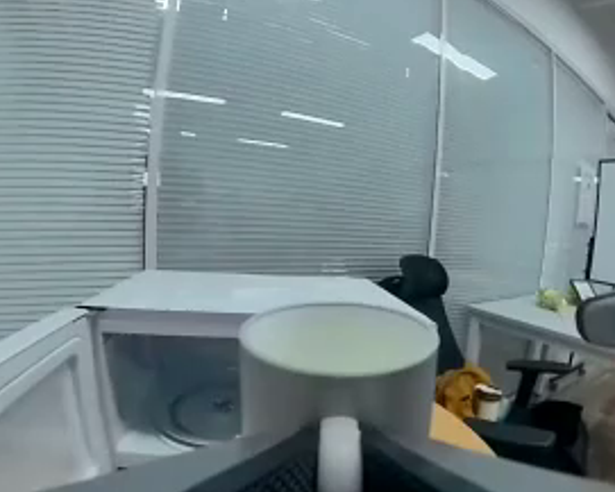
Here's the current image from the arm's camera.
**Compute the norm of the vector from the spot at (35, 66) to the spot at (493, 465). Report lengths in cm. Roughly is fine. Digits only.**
114

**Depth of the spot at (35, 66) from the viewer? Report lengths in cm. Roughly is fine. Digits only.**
73

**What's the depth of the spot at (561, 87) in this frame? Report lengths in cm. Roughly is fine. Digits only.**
187

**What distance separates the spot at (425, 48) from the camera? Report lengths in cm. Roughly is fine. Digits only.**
130

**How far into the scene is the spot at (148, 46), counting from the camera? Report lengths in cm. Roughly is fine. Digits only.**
86

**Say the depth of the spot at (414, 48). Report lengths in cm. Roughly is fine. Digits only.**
128

